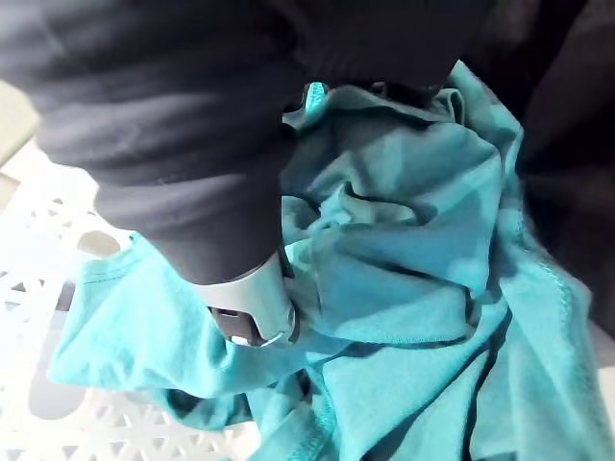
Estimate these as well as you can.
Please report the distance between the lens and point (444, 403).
11 cm
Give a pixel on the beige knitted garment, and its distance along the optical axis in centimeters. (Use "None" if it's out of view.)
None
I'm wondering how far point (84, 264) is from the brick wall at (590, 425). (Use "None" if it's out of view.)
None
